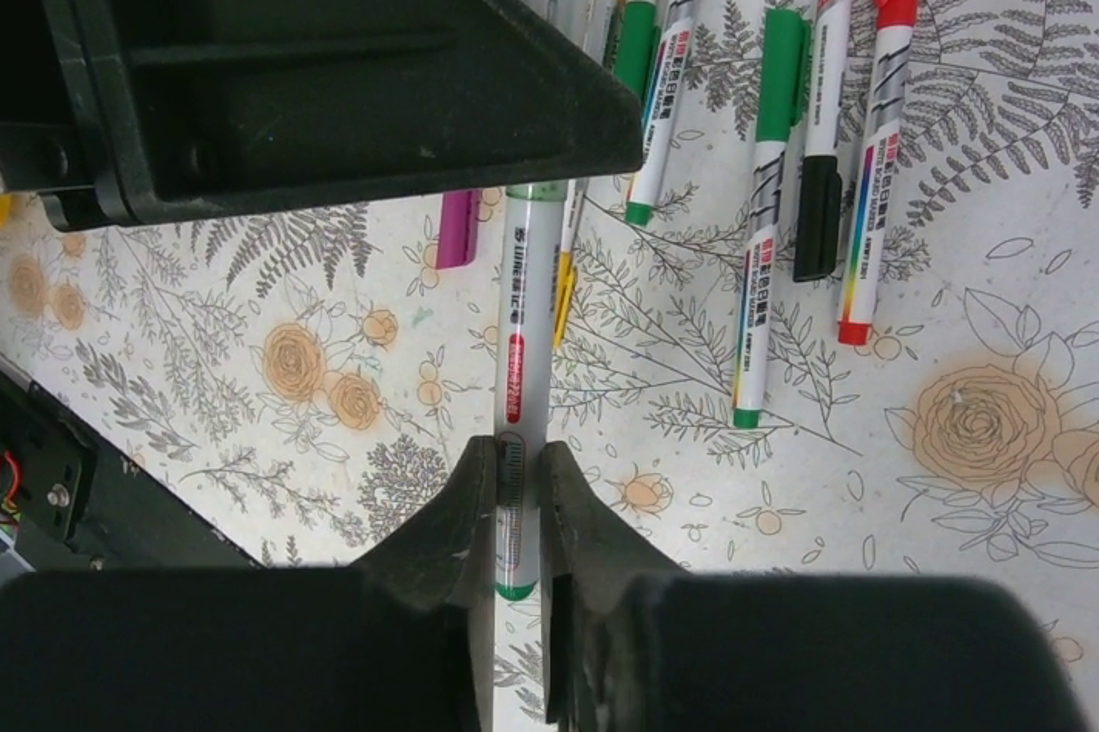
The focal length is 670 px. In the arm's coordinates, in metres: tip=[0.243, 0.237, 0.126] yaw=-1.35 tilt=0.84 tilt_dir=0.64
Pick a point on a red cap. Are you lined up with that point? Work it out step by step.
Red cap: pixel (853, 332)
Going straight down, the gripper lands at: (522, 451)
Offset right in the image ~ 0.068 m
Offset up in the image ~ 0.021 m
Image right, in the arm's axes = (cos(yaw), sin(yaw)) = (cos(-1.35), sin(-1.35)) = (0.219, -0.976)
Image up, in the arm's axes = (-sin(yaw), cos(yaw)) = (0.976, 0.219)
Move = offset right * image right + offset up * image up = 0.068 * (0.219, -0.976) + 0.021 * (0.976, 0.219) = (0.035, -0.062) m
Goal = tip + move = (0.243, 0.237) + (0.035, -0.062) = (0.278, 0.175) m
Length of the move = sqrt(0.035**2 + (-0.062)**2) = 0.071 m
Lined up (within 0.02 m)? 0.071 >= 0.02, so no
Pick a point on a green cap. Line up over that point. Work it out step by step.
Green cap: pixel (785, 23)
Going straight down, the gripper lands at: (522, 451)
Offset right in the image ~ 0.044 m
Offset up in the image ~ 0.121 m
Image right, in the arm's axes = (cos(yaw), sin(yaw)) = (cos(-1.35), sin(-1.35)) = (0.219, -0.976)
Image up, in the arm's axes = (-sin(yaw), cos(yaw)) = (0.976, 0.219)
Move = offset right * image right + offset up * image up = 0.044 * (0.219, -0.976) + 0.121 * (0.976, 0.219) = (0.128, -0.016) m
Goal = tip + move = (0.243, 0.237) + (0.128, -0.016) = (0.371, 0.221) m
Length of the move = sqrt(0.128**2 + (-0.016)**2) = 0.129 m
Lined up before moving (within 0.02 m)? 0.129 >= 0.02, so no
